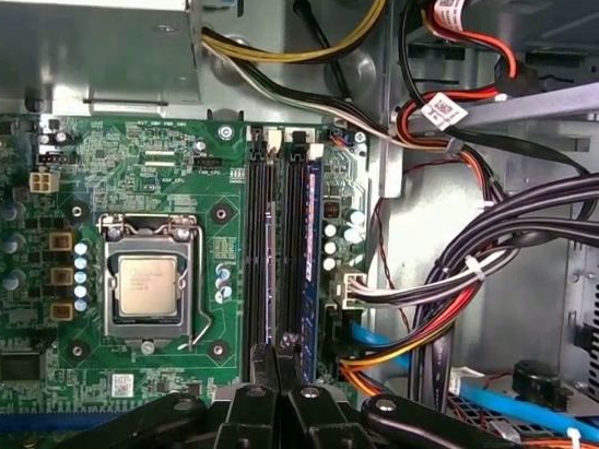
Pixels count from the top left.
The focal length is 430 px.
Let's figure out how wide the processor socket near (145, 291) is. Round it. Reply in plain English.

Around 0.03 m, I'd say.

